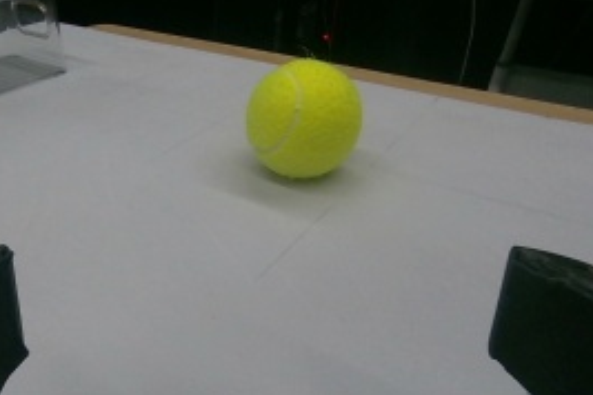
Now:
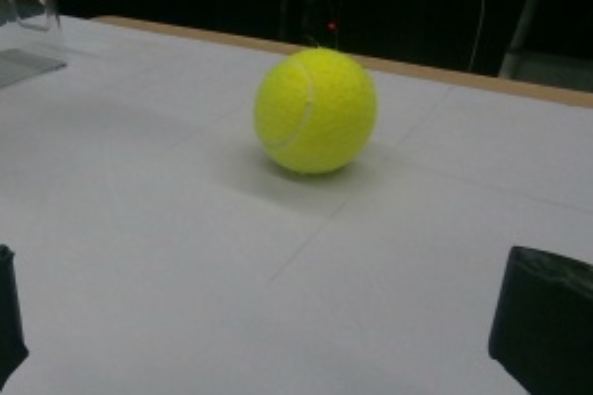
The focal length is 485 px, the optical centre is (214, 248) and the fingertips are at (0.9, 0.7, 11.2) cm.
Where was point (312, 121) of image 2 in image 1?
[300, 127]
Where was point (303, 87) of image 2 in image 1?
[292, 95]
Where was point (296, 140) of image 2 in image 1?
[285, 145]
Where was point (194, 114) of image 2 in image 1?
[188, 120]
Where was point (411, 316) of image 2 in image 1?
[396, 316]
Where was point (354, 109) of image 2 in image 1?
[340, 117]
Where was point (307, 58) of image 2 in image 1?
[297, 68]
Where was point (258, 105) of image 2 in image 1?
[250, 111]
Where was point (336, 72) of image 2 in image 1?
[324, 81]
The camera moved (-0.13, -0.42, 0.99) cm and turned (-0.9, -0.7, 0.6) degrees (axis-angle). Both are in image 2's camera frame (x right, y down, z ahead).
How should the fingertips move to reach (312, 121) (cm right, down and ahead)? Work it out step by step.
Match in image 1: (300, 127)
Lens distortion: small
Corrected for the turn = (300, 127) rotated by (0.9, 0.7, -0.6) degrees = (305, 118)
Disparity in x = 305 - 312 = -7 px, too small to triangulate
Depth by eye ~ 23.8 cm
Right of the camera = (x - centre x) * depth / focal length = (312 - 214) * 23.8 / 485 = 4.8 cm
Down from the camera = (y - centre y) * depth / focal length = (121 - 248) * 23.8 / 485 = -6.2 cm
Offset = (right, down, depth) - fingertips = (4.8, -6.2, 23.8) - (0.9, 0.7, 11.2) = (3.9, -6.9, 12.6) cm
Between the fingers? no
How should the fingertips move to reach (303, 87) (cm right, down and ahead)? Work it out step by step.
Match in image 1: (292, 95)
Lens distortion: small
Corrected for the turn = (292, 95) rotated by (0.9, 0.7, -0.6) degrees = (297, 85)
Disparity in x = 297 - 303 = -6 px, too small to triangulate
Depth by eye ~ 23.6 cm
Right of the camera = (x - centre x) * depth / focal length = (303 - 214) * 23.6 / 485 = 4.3 cm
Down from the camera = (y - centre y) * depth / focal length = (87 - 248) * 23.6 / 485 = -7.8 cm
Offset = (right, down, depth) - fingertips = (4.3, -7.8, 23.6) - (0.9, 0.7, 11.2) = (3.4, -8.5, 12.4) cm
Between the fingers? no
